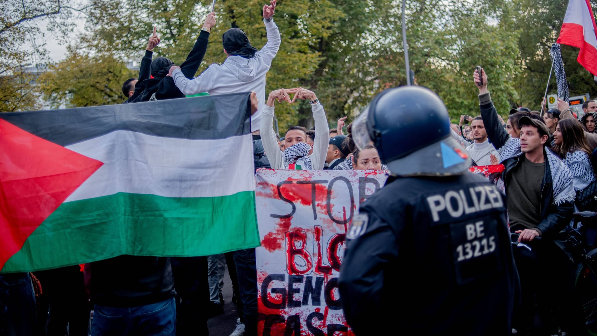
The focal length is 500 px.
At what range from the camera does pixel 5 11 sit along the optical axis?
13.2 metres

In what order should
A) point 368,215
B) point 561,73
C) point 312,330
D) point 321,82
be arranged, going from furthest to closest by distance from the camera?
point 321,82
point 561,73
point 312,330
point 368,215

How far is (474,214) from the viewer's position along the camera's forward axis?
72.0 inches

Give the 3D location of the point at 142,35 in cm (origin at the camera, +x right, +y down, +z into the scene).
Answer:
(-676, -572, 2166)

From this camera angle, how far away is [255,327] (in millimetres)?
4258

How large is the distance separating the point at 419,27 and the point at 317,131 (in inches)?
850

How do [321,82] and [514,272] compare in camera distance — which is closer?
[514,272]

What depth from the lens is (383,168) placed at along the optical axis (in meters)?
4.73

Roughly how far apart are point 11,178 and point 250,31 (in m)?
14.4

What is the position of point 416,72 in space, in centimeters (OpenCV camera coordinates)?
(577, -464, 2434)

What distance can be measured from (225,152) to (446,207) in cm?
170

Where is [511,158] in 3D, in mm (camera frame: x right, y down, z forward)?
(1884, -87, 4430)

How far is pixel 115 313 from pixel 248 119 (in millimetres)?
1375

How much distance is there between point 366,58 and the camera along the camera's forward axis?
24.4 m

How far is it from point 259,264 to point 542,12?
38031mm

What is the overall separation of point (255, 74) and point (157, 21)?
57.1 ft

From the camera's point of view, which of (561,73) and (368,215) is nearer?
(368,215)

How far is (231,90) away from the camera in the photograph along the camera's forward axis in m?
4.46

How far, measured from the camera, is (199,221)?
3.04 m

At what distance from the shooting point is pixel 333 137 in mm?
6289

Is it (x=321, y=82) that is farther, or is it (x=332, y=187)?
(x=321, y=82)

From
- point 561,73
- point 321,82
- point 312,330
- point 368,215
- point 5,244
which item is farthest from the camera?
point 321,82

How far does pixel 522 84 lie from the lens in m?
38.3
